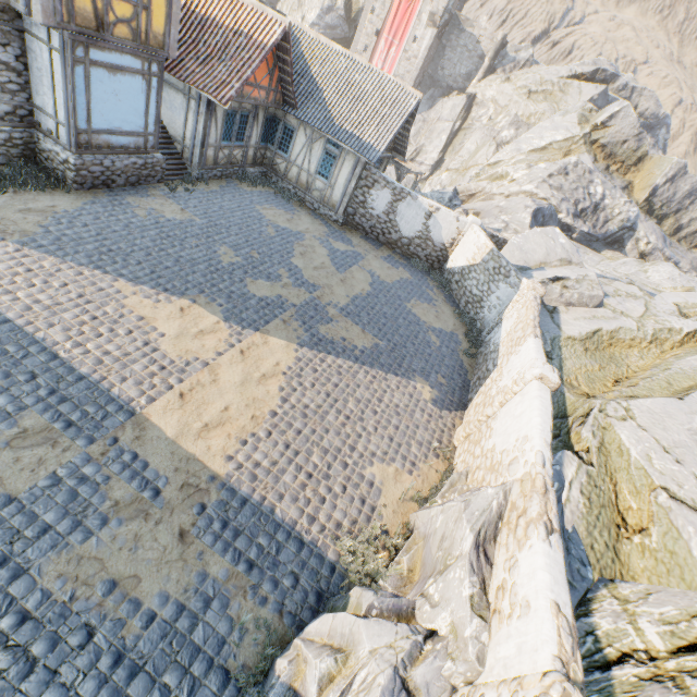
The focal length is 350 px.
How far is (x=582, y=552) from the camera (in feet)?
19.8

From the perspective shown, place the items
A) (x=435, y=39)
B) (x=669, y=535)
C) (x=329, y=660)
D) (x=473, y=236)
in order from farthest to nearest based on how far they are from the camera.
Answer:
1. (x=435, y=39)
2. (x=473, y=236)
3. (x=669, y=535)
4. (x=329, y=660)

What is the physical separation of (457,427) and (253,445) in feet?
20.3

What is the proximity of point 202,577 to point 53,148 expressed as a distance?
12714 mm

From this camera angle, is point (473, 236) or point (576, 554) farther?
point (473, 236)

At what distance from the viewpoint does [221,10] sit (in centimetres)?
1295

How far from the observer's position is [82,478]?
5641mm

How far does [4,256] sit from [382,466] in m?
10.1

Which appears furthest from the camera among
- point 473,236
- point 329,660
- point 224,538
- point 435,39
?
point 435,39

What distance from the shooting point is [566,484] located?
6992mm

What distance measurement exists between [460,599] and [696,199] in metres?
37.8

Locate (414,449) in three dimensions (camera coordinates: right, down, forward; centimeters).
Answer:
(172, 263, 911)

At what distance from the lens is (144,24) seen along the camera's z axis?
1020cm

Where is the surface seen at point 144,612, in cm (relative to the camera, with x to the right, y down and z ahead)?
(-283, 366, 483)

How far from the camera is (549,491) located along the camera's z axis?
5.60 m

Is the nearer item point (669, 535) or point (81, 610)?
point (81, 610)

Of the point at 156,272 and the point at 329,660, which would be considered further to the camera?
the point at 156,272

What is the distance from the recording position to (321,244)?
1559 cm

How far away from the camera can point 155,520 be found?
565 cm

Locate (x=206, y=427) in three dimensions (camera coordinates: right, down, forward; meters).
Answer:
(-2.92, 1.62, 7.15)

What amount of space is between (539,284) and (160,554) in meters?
14.1

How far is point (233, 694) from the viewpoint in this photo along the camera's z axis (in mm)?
4633

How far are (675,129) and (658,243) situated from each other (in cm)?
4633
